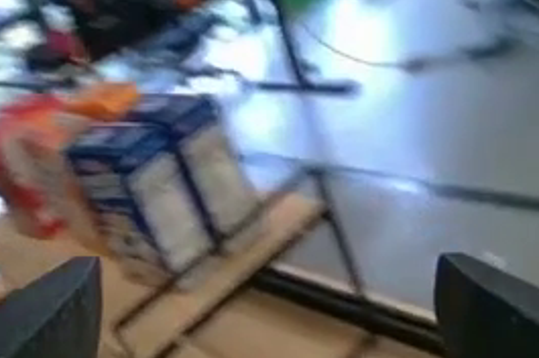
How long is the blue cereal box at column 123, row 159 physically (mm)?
116
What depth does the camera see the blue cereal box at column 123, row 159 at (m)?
0.443
